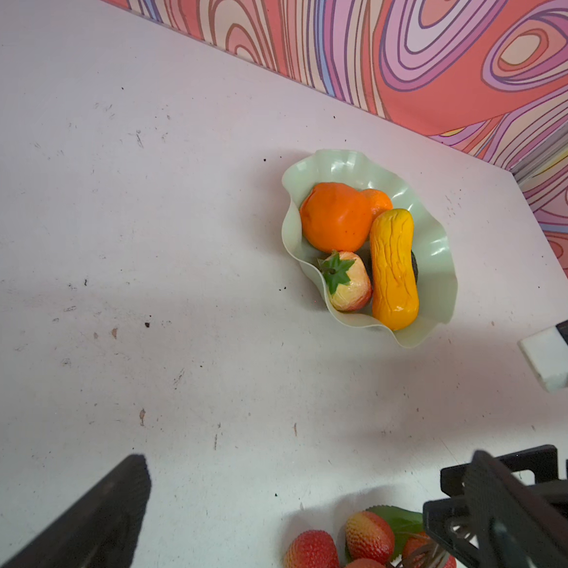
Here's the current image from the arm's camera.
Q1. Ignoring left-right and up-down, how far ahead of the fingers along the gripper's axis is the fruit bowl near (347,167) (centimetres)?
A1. Around 34.3 centimetres forward.

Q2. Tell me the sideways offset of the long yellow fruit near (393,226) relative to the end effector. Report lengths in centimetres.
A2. Best guess: 9.6 centimetres to the right.

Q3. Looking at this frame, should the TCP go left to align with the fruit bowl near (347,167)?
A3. No

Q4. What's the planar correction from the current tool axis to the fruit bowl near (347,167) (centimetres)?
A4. It's 5.8 centimetres to the right and 3.3 centimetres up in the gripper's frame.

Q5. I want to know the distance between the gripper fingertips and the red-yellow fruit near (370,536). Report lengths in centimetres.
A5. roughly 19.6 centimetres

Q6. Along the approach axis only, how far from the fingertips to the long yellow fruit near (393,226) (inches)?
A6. That'd be 10.3 inches.

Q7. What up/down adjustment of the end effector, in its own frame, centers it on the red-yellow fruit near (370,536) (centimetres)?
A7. It's 17.2 centimetres down in the gripper's frame.

